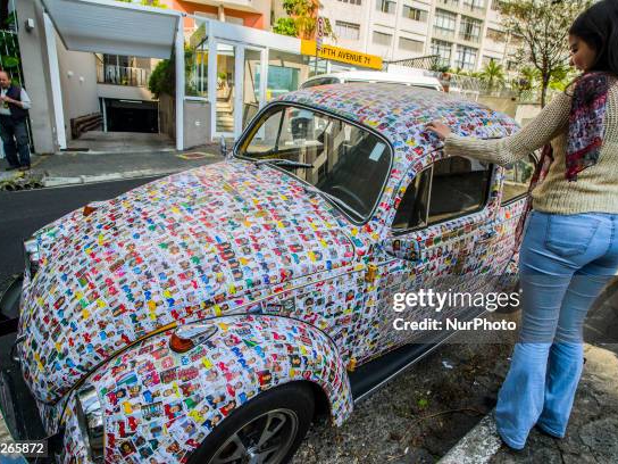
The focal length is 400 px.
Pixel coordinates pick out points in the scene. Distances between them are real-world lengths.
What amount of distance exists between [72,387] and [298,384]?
3.09 ft

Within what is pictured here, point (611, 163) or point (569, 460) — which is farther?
point (569, 460)

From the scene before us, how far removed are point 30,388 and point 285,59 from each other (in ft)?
48.5

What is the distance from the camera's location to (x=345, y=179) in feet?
8.10

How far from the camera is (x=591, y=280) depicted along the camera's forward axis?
6.61ft

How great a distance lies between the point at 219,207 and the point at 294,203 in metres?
0.42

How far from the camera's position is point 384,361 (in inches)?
98.7

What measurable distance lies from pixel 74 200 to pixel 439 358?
584 centimetres

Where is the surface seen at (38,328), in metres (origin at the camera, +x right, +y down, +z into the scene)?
(-1.23, 0.44, 1.84)

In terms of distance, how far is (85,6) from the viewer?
32.1 ft

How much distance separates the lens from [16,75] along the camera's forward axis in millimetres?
8936

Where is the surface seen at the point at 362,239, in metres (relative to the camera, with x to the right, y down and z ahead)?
(0.29, 0.04, 2.12)

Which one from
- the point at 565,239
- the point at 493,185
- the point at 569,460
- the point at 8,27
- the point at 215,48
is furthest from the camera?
the point at 215,48

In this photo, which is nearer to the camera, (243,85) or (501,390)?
(501,390)

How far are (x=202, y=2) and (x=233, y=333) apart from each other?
32.3 m

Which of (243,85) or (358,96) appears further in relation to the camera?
(243,85)

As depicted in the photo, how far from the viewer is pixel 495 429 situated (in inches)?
94.4

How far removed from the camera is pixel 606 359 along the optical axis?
3.19m

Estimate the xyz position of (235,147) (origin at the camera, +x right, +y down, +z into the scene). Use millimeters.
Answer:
(-594, -687, 3263)

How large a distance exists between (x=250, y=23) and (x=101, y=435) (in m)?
33.2

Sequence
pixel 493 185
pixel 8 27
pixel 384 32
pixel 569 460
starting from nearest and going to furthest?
1. pixel 569 460
2. pixel 493 185
3. pixel 8 27
4. pixel 384 32

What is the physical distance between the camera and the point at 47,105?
9366 millimetres

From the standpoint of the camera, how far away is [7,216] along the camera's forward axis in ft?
17.5
